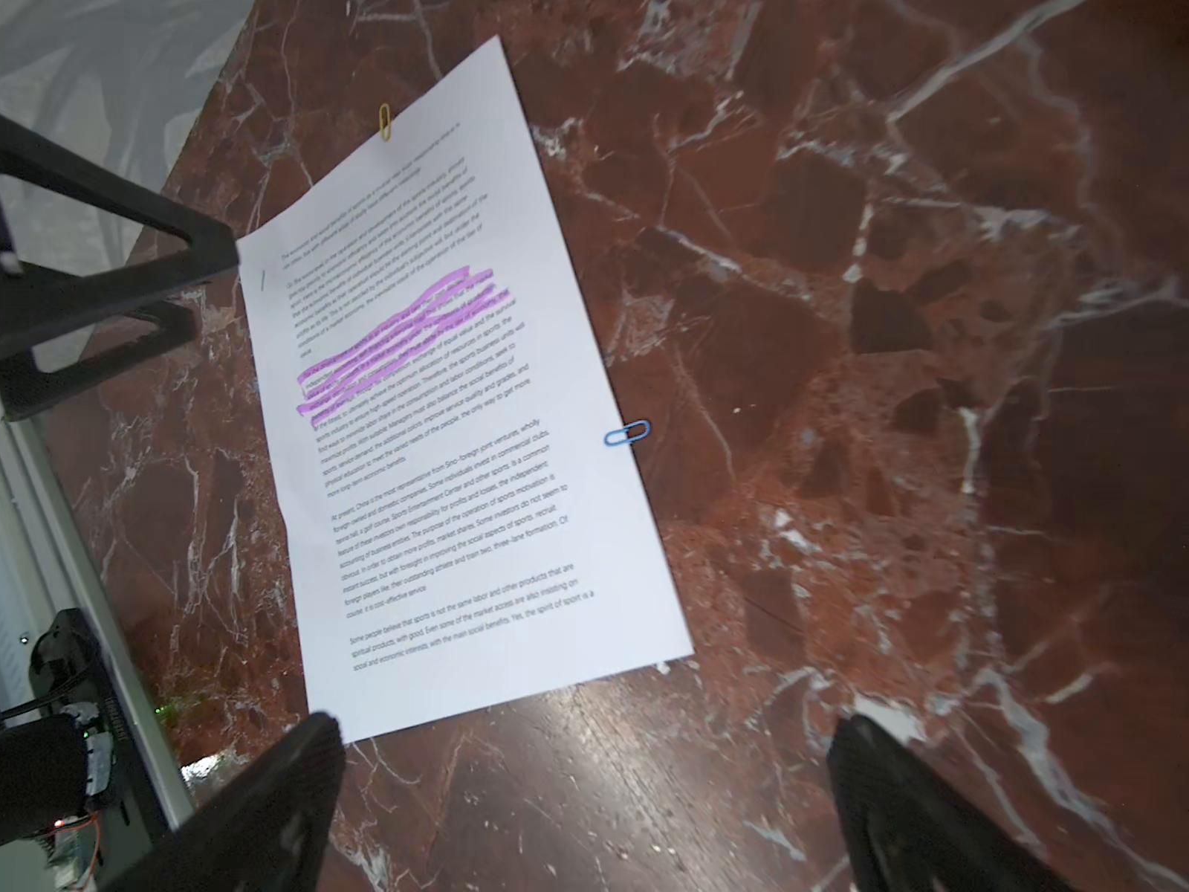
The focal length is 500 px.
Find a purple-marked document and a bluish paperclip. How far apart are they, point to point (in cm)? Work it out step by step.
Purple-marked document: pixel (483, 586), depth ≈ 24.1 cm
Bluish paperclip: pixel (632, 425), depth ≈ 21.7 cm
Gap in the image plane ≈ 9.9 cm
Depth gap = 24.1 − 21.7 = 2.4 cm
Straight-line distance = √(gap in the image plane² + depth gap²) = √(9.9² + 2.4²) = 10.2 cm
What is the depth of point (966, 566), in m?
0.166
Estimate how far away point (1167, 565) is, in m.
0.147
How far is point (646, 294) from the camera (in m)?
0.220
